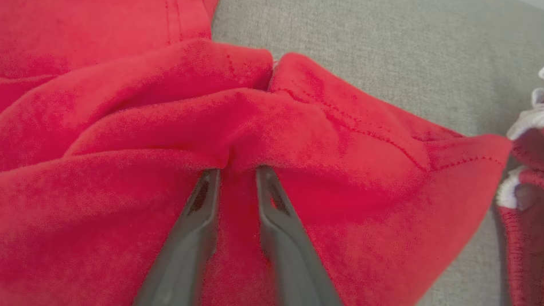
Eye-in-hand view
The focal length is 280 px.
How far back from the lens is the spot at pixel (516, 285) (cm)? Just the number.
12.1
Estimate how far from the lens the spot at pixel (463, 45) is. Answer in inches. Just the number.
6.3
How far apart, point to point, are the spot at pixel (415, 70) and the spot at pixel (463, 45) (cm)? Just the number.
4.0
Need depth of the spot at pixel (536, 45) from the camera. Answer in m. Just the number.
0.176
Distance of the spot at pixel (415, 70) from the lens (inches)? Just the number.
5.8
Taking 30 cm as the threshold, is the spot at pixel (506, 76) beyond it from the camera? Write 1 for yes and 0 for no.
0
